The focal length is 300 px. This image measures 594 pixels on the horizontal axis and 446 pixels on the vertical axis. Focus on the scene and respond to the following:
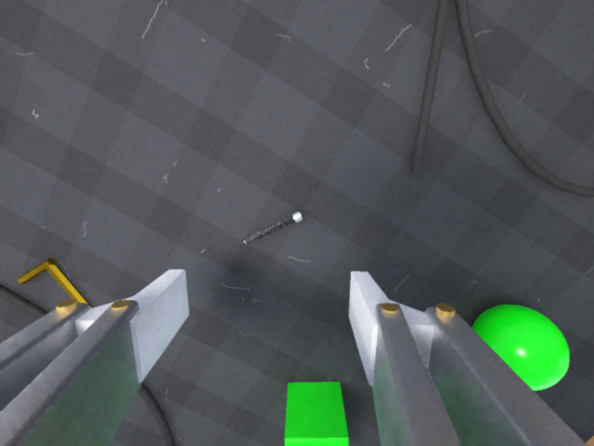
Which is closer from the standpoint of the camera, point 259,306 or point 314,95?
point 314,95

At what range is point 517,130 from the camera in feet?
0.470

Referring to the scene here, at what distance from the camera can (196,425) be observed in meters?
0.194

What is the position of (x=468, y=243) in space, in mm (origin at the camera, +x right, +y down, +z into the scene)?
(91, 11, 159)

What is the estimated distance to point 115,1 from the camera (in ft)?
0.436

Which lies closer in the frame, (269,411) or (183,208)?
(183,208)

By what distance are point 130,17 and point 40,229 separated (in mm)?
118

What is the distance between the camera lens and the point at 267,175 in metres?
0.151

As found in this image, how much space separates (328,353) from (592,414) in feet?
0.558

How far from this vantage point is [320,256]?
0.162m

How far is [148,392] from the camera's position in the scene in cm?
18.4

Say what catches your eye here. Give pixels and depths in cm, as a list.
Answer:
- bolt (275, 227): 15.4 cm
- hex key (57, 275): 16.4 cm
- ball (525, 343): 13.4 cm
- block (316, 414): 16.0 cm

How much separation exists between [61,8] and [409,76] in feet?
0.524

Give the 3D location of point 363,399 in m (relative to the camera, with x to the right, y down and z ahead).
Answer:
(0.041, 0.109, 0.186)

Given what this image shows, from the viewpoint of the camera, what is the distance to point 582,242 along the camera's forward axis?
0.515ft

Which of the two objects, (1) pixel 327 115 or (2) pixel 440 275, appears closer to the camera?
(1) pixel 327 115

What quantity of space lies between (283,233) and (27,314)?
0.159m

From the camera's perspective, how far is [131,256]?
0.540ft
